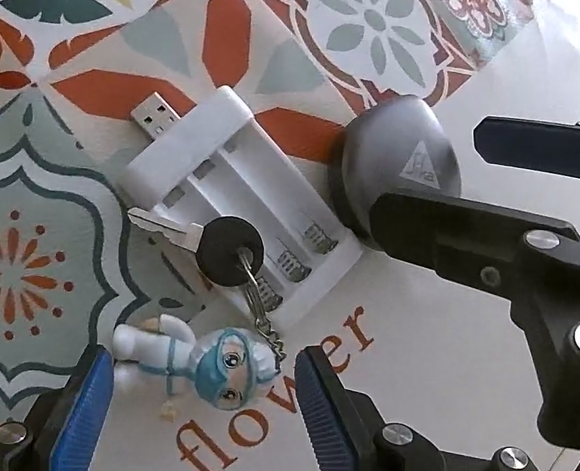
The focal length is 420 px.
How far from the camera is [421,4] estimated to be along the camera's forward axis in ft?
0.606

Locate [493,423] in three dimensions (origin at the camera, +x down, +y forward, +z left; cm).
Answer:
(10.1, 19.8, -12.0)

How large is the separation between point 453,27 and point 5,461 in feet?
0.822

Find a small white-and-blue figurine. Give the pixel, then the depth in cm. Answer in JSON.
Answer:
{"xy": [202, 366], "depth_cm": 11.4}

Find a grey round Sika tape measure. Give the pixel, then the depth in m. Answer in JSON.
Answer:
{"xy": [398, 163], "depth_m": 0.138}

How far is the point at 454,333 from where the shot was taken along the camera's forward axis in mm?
182

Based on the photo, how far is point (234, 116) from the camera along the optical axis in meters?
0.128

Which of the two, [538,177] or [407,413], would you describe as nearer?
[407,413]

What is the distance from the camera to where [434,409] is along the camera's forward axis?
0.179m

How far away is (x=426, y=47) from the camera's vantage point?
183 millimetres

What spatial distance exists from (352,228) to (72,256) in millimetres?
97

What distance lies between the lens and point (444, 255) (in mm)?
89

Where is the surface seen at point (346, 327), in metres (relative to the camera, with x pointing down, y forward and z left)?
(0.035, 0.159, -0.023)

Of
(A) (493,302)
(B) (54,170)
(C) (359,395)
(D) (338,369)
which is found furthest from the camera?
(A) (493,302)

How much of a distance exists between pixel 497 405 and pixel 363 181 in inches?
6.17

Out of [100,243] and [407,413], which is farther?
[407,413]

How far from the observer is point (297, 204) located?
144mm

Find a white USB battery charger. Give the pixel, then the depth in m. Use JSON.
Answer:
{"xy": [243, 197], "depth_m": 0.137}

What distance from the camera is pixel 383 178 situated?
13.6cm

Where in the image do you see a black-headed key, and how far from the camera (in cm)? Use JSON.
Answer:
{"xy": [226, 248], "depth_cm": 13.0}

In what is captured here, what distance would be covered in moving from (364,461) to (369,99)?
0.138 m
